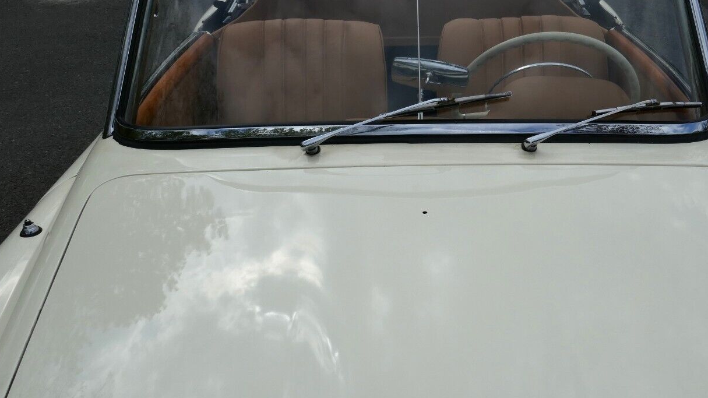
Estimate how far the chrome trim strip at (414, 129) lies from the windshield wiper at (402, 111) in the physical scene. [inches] The 3D distance between the windshield wiper at (402, 111) and the chrome trim strip at (414, 129) comes to 1.9 inches.
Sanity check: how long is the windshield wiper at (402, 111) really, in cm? The span of the windshield wiper at (402, 111) along its longest direction is 42.6 centimeters.
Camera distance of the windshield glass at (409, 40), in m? The range from the camera to the windshield glass at (409, 40) is 2.306 meters.
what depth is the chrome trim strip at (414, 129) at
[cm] The chrome trim strip at (414, 129) appears at a camera distance of 213.9 centimeters.
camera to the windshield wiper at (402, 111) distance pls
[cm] The windshield wiper at (402, 111) is at a depth of 211.2 centimeters.
